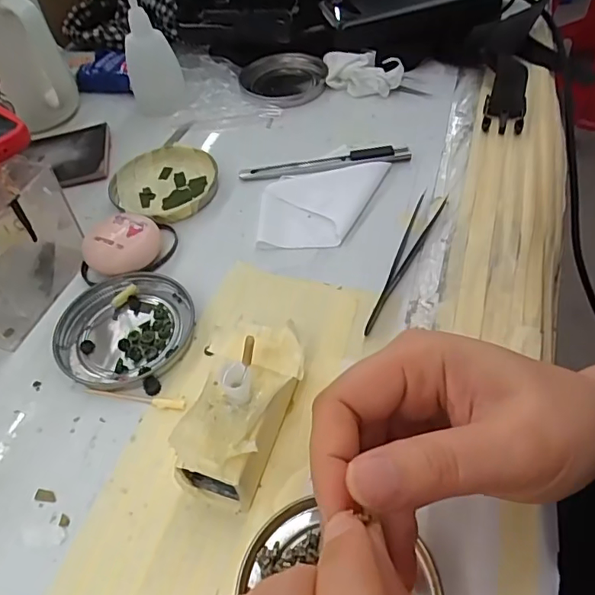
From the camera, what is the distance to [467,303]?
29.9cm

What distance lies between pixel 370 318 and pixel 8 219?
205mm

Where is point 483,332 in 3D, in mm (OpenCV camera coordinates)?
(103, 19, 289)

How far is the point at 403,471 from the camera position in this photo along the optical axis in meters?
0.151

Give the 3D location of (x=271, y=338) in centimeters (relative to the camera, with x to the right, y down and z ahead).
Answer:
(-1.3, 2.0, 25.6)

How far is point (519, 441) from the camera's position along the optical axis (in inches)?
6.33

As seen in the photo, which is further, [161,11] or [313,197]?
[161,11]

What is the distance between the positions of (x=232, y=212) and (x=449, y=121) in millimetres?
191

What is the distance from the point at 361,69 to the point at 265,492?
1.172 feet

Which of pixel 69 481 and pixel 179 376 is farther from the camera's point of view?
pixel 179 376

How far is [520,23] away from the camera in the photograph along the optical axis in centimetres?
45.5

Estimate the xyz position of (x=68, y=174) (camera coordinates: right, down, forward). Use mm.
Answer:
(-179, -96, 407)

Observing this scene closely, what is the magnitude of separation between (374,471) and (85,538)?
6.20 inches

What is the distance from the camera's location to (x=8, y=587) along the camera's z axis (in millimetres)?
225

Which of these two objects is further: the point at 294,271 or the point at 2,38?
the point at 2,38

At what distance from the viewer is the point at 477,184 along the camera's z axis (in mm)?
354

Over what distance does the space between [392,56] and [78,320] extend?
0.329m

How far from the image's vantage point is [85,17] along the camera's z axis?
0.552 m

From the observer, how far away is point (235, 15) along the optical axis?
488 millimetres

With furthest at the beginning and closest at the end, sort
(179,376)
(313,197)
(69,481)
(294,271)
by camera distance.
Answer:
(313,197) → (294,271) → (179,376) → (69,481)

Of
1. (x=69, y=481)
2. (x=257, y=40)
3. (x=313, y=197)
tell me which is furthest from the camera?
(x=257, y=40)

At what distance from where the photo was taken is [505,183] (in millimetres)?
353

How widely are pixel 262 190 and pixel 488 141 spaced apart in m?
0.171
